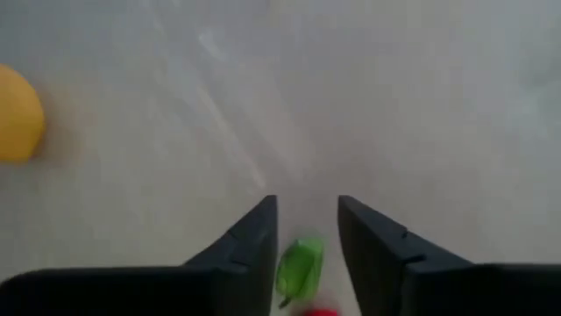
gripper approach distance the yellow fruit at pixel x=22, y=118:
92 mm.
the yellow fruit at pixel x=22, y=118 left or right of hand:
Left.
